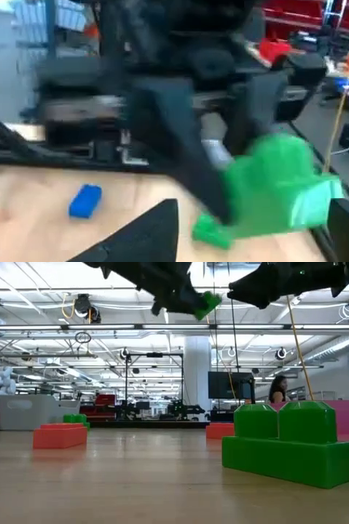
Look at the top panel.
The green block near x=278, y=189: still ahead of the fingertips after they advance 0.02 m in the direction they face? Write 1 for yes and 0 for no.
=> 1
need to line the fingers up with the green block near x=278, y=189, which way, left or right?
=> Right.
